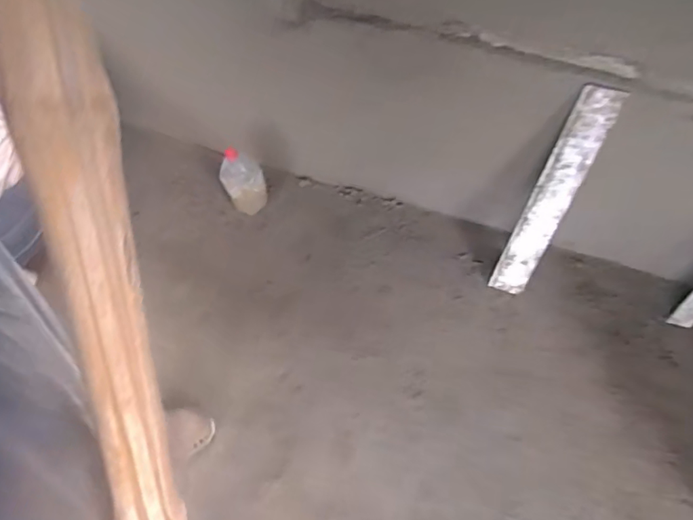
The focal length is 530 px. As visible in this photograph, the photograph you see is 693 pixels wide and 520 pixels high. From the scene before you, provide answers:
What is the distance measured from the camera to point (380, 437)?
1326 millimetres

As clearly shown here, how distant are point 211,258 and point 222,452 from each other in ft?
1.660

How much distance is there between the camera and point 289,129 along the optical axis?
1.496 metres

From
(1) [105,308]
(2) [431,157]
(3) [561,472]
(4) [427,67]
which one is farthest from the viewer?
(2) [431,157]

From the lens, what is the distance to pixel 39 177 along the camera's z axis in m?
0.207

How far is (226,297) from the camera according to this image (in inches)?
55.15

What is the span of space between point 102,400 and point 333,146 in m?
1.313

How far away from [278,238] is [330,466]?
24.65 inches

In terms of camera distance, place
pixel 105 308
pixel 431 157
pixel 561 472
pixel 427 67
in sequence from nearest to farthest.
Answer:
pixel 105 308, pixel 427 67, pixel 561 472, pixel 431 157

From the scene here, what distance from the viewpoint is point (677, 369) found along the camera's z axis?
4.648 ft

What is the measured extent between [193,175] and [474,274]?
86.4 cm

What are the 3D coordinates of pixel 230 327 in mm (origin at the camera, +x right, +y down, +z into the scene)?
(-302, 172, 1350)

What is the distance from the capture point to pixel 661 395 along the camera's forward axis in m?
1.388

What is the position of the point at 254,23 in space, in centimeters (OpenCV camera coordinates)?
(-21.6, -55.4, 119.6)

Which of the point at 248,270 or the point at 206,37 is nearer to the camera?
the point at 206,37

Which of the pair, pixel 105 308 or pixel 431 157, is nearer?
pixel 105 308

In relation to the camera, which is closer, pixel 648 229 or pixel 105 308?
pixel 105 308

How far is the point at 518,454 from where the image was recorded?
1299 millimetres

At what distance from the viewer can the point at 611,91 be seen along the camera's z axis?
1.056 metres

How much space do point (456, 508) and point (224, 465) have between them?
0.533m

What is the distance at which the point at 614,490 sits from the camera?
1279 millimetres

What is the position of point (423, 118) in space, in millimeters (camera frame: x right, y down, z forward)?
(188, -355, 1339)

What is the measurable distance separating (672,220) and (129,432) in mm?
1373
